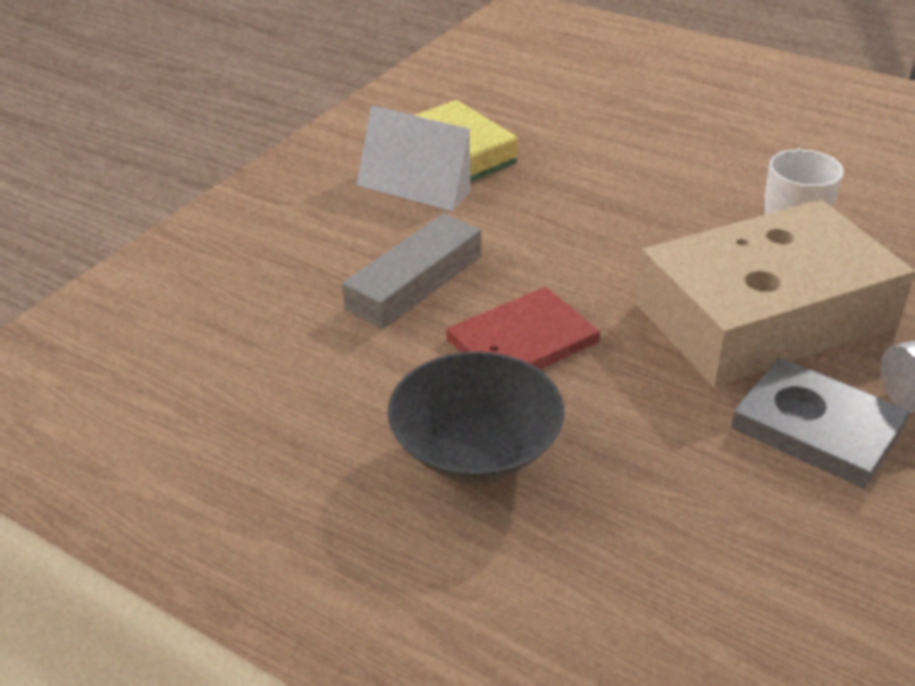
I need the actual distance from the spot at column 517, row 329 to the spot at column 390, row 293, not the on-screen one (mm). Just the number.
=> 94
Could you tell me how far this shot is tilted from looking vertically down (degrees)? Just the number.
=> 50
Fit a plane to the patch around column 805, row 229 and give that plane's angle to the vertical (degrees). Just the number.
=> 90
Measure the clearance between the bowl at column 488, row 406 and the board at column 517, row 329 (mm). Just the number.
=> 24
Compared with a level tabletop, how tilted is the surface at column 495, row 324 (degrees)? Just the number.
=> 0
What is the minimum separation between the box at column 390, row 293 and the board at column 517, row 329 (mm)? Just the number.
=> 43
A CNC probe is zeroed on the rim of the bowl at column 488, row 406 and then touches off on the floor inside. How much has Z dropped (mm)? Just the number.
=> 34
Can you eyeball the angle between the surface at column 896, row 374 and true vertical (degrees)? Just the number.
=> 0
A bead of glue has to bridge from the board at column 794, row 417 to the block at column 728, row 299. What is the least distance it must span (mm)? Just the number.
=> 6
